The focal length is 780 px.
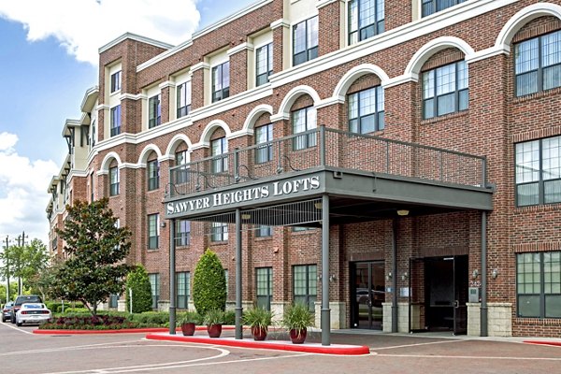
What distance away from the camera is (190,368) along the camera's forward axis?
54.2ft

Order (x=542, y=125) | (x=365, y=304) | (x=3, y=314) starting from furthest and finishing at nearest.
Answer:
(x=3, y=314) > (x=365, y=304) > (x=542, y=125)

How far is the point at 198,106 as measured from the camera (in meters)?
39.6

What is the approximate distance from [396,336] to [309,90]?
11.1 m

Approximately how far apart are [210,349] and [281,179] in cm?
505

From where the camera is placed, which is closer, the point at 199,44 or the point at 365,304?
the point at 365,304

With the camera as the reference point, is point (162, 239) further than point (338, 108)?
Yes

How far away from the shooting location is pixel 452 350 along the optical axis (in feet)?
64.3

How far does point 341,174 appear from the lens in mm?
20297

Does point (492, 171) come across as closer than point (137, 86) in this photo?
Yes

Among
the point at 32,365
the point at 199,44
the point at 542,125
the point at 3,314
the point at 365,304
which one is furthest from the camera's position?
the point at 3,314

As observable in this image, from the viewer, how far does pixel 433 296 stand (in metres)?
26.6

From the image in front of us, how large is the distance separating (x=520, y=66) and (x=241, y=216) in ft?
32.6

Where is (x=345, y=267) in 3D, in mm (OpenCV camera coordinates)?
(2495, 3105, 29844)

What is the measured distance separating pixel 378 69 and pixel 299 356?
1306 centimetres

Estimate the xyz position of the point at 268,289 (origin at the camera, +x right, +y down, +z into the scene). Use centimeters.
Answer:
(-52, 454, 3450)

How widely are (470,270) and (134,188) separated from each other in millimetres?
25647

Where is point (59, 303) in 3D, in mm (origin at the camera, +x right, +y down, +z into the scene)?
(-16516, 8695, 58062)

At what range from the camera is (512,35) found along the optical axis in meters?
24.0

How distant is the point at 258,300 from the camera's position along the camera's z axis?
35.2m

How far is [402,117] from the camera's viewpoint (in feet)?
89.1

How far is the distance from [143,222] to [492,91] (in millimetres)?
25582

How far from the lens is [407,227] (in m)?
27.0
